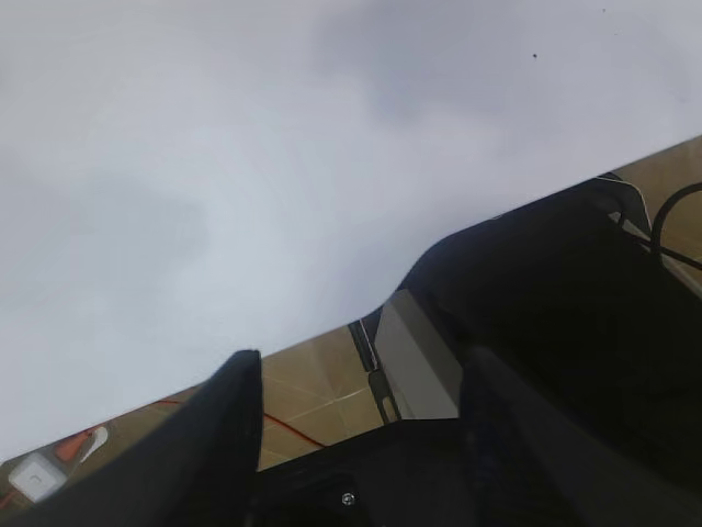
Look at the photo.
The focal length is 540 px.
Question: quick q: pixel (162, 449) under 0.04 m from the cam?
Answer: no

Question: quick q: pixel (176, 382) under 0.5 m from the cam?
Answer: yes

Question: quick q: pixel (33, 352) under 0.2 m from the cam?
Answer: no

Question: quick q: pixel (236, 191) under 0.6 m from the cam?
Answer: yes

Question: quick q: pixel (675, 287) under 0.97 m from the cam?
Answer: yes

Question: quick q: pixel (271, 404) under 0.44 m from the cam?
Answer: no

